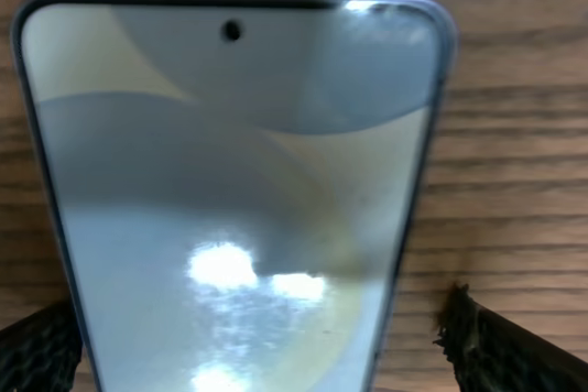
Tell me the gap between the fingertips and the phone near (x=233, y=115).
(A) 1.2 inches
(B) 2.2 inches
B
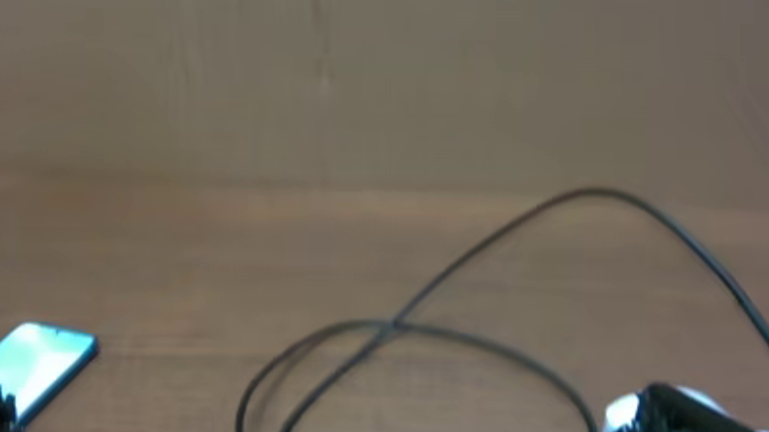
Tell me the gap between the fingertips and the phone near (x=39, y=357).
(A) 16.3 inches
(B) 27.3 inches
A
